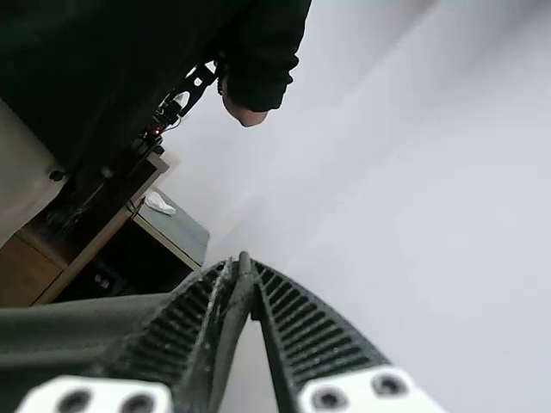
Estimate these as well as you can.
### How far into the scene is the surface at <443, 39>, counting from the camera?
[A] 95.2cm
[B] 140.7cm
[B] 140.7cm

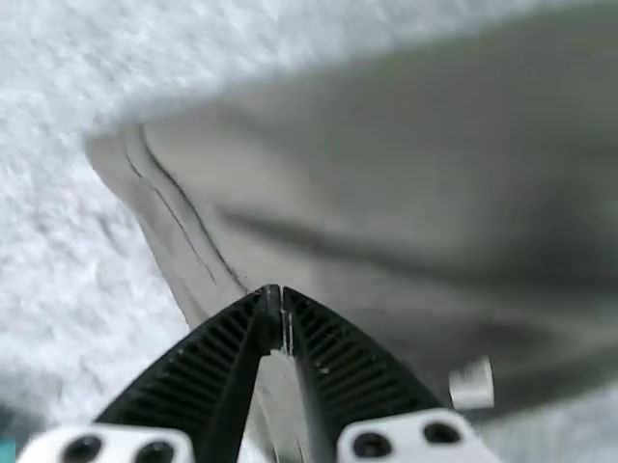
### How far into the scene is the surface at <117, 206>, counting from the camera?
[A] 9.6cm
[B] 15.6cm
[B] 15.6cm

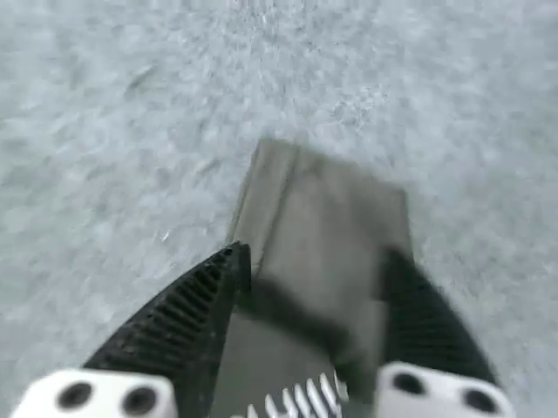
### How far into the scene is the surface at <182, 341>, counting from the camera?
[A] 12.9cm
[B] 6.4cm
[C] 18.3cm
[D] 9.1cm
[D] 9.1cm

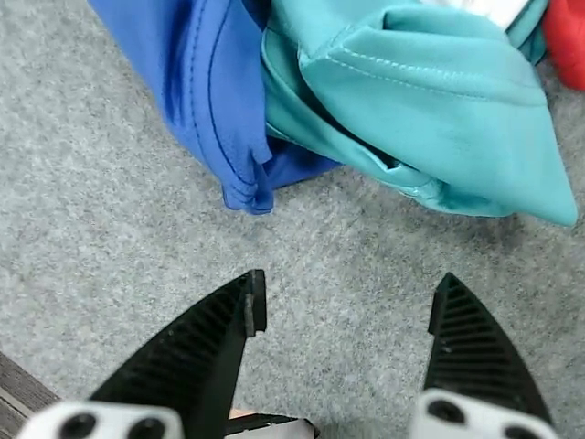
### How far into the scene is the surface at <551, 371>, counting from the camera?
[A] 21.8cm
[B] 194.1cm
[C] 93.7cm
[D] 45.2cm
[A] 21.8cm

